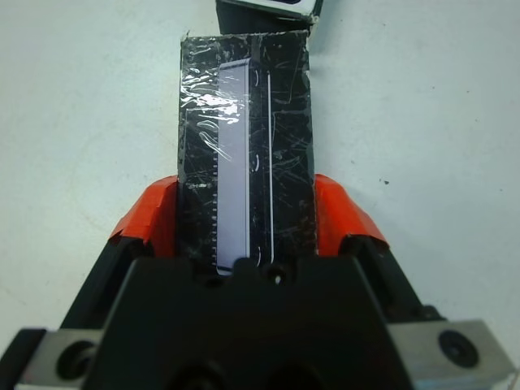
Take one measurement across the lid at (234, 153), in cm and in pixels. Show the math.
Actual span ≈ 5.7 cm
Endpoints: (179, 156), (311, 150)
Span in the image = √((311 − 179)² + (156 − 150)²) = 132 px
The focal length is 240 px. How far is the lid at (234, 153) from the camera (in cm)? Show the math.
Depth = focal length × actual span ÷ span in the image = 240 × 5.7 ÷ 132 = 10.4 cm
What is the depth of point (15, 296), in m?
0.118
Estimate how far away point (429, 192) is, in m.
0.114
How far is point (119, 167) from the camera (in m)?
0.124
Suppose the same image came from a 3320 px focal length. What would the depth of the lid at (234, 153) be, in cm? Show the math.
Depth = focal length × actual span ÷ span in the image = 3320 × 5.7 ÷ 132 = 143.4 cm
